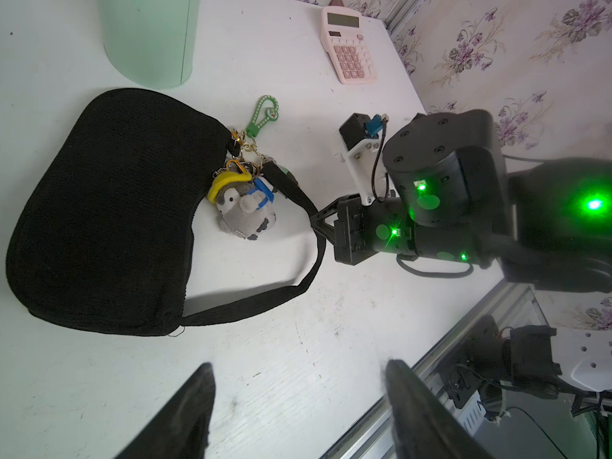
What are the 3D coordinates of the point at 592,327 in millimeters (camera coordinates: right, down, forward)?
(654, 210, 595)

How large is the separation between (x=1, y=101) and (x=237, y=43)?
0.311 metres

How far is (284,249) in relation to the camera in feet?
1.209

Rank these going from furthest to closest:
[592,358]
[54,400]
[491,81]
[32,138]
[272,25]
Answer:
[491,81] → [272,25] → [592,358] → [32,138] → [54,400]

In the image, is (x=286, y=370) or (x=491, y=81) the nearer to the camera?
(x=286, y=370)

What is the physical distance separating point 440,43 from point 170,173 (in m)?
0.772

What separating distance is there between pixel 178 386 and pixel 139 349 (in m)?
0.054

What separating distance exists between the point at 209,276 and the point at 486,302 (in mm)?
573

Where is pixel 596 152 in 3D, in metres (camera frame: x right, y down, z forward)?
(0.594, -0.147, 0.528)

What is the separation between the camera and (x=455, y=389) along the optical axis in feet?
1.422

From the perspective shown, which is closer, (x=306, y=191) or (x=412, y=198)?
(x=412, y=198)

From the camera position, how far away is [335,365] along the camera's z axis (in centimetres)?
35.8

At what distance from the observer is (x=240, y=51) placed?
1.403 feet

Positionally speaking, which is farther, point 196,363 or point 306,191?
point 306,191

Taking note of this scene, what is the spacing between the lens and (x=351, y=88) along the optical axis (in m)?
0.543

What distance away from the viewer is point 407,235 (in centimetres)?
22.3

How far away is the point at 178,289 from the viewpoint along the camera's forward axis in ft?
0.877

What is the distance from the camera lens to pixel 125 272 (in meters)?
0.247

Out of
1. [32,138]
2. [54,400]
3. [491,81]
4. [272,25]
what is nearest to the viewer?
[54,400]

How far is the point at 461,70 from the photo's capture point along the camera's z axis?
67.3 cm

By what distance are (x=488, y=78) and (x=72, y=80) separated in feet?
2.683

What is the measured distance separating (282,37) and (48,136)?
399 millimetres

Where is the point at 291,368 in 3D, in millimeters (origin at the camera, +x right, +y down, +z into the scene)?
(-18, 165, 329)
